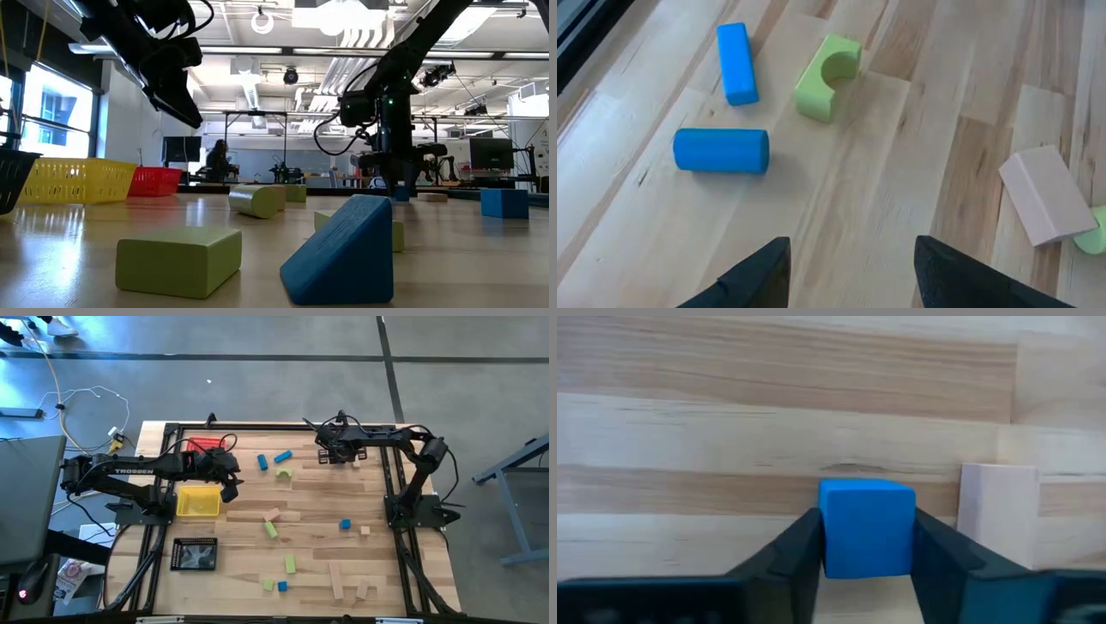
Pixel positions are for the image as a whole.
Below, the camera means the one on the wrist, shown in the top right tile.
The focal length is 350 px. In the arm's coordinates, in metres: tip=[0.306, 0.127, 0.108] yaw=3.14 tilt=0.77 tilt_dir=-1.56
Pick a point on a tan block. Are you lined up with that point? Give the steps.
Tan block: pixel (1046, 195)
Where the gripper would land if lowered straight down: (845, 303)
Error right in the image ≈ 0.130 m
Error up in the image ≈ 0.062 m
Image right, in the arm's axes = (cos(yaw), sin(yaw)) = (cos(3.14), sin(3.14)) = (-1.000, 0.002)
Image up, in the arm's axes = (-sin(yaw), cos(yaw)) = (-0.002, -1.000)
Move = error right × image right + error up × image up = 0.130 × (-1.000, 0.002) + 0.062 × (-0.002, -1.000) = (-0.130, -0.062) m
Goal = tip + move = (0.306, 0.127) + (-0.130, -0.062) = (0.176, 0.065) m
Length of the move = √((-0.130)² + (-0.062)²) = 0.144 m
Lined up (within 0.02 m)? 0.144 ≥ 0.02, so no
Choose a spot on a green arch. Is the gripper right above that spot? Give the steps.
Green arch: pixel (829, 78)
Where the gripper would land if lowered straight down: (845, 303)
Error right in the image ≈ -0.009 m
Error up in the image ≈ 0.169 m
Image right, in the arm's axes = (cos(yaw), sin(yaw)) = (cos(3.14), sin(3.14)) = (-1.000, 0.002)
Image up, in the arm's axes = (-sin(yaw), cos(yaw)) = (-0.002, -1.000)
Move = error right × image right + error up × image up = -0.009 × (-1.000, 0.002) + 0.169 × (-0.002, -1.000) = (0.009, -0.169) m
Goal = tip + move = (0.306, 0.127) + (0.009, -0.169) = (0.315, -0.042) m
Length of the move = √(0.009² + (-0.169)²) = 0.169 m
Lined up (within 0.02 m)? 0.169 ≥ 0.02, so no
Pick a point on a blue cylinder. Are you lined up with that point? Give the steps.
Blue cylinder: pixel (722, 151)
Where the gripper would land if lowered straight down: (845, 303)
Error right in the image ≈ -0.083 m
Error up in the image ≈ 0.097 m
Image right, in the arm's axes = (cos(yaw), sin(yaw)) = (cos(3.14), sin(3.14)) = (-1.000, 0.002)
Image up, in the arm's axes = (-sin(yaw), cos(yaw)) = (-0.002, -1.000)
Move = error right × image right + error up × image up = -0.083 × (-1.000, 0.002) + 0.097 × (-0.002, -1.000) = (0.083, -0.097) m
Goal = tip + move = (0.306, 0.127) + (0.083, -0.097) = (0.389, 0.030) m
Length of the move = √(0.083² + (-0.097)²) = 0.128 m
Lined up (within 0.02 m)? 0.128 ≥ 0.02, so no
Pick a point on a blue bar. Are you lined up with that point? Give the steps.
Blue bar: pixel (737, 64)
Where the gripper would land if lowered straight down: (845, 303)
Error right in the image ≈ -0.084 m
Error up in the image ≈ 0.184 m
Image right, in the arm's axes = (cos(yaw), sin(yaw)) = (cos(3.14), sin(3.14)) = (-1.000, 0.002)
Image up, in the arm's axes = (-sin(yaw), cos(yaw)) = (-0.002, -1.000)
Move = error right × image right + error up × image up = -0.084 × (-1.000, 0.002) + 0.184 × (-0.002, -1.000) = (0.084, -0.184) m
Goal = tip + move = (0.306, 0.127) + (0.084, -0.184) = (0.390, -0.057) m
Length of the move = √(0.084² + (-0.184)²) = 0.202 m
Lined up (within 0.02 m)? 0.202 ≥ 0.02, so no
